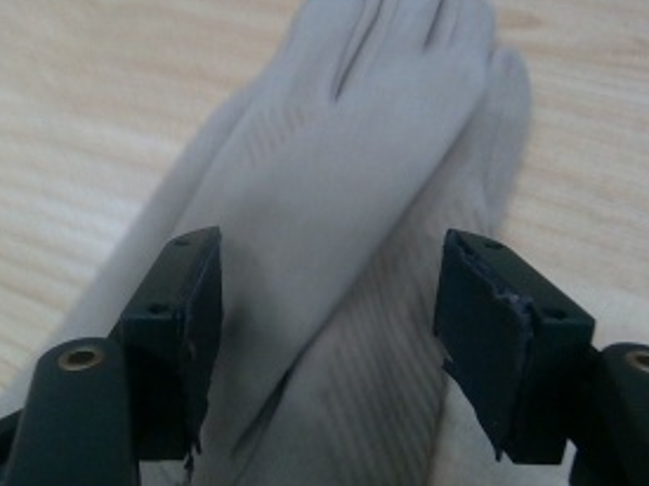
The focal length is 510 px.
Of the spot at pixel (15, 107) and the spot at pixel (293, 338), which has the smaller depth?
Answer:
the spot at pixel (293, 338)
Estimate depth: the spot at pixel (95, 366). No need to be exact.
Answer:
60 millimetres
Compute the depth of the spot at pixel (189, 350) in camera coordinates. No need to be exact.
Answer:
70 millimetres
delta depth the spot at pixel (459, 46) vs the spot at pixel (201, 477)? No need to be exact.
Answer:
62 millimetres
Judging from the image, how far is the spot at pixel (293, 338) from the spot at pixel (15, 107)? No need to be exact.
Answer:
120 millimetres
is the spot at pixel (546, 303) further away than 180 millimetres from cam
Answer:
nope
